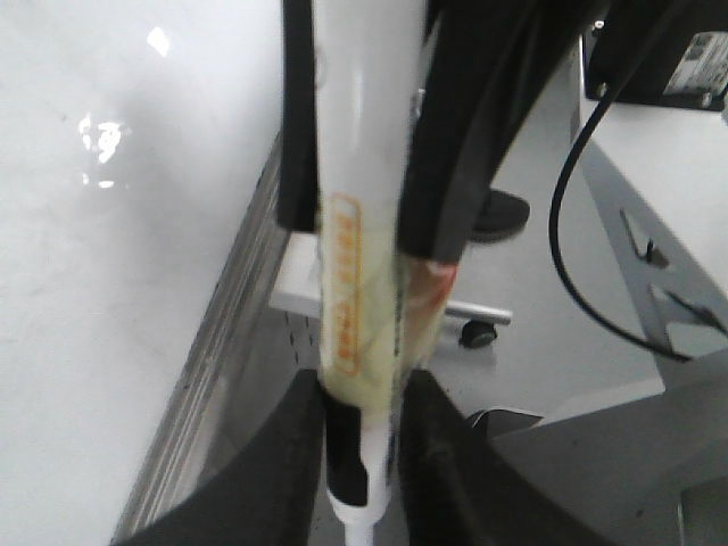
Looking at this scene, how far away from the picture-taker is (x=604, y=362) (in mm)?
1178

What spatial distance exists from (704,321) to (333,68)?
463 mm

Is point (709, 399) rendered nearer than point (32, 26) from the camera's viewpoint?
No

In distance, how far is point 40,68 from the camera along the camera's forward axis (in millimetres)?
179

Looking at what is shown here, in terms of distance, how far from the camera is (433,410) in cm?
10.1

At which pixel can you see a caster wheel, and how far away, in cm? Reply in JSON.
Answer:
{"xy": [478, 333], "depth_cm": 117.0}

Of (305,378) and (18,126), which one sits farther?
(18,126)

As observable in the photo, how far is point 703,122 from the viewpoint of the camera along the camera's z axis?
1.342 feet

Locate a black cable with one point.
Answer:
[554, 228]

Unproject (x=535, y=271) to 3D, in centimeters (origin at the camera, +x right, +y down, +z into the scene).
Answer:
(39.2, 4.8, 129.3)

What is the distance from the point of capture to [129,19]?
0.681 feet

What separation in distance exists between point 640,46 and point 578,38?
0.332 meters

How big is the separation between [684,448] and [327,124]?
0.518 meters

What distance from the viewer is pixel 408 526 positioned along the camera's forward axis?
11.3 centimetres

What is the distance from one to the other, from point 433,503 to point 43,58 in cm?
17.6

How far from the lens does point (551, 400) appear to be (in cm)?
112.7

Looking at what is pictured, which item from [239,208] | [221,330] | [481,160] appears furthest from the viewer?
[239,208]

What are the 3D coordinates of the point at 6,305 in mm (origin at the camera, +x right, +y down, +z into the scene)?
(-98, 15, 155)

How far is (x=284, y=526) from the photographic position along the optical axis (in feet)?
0.261
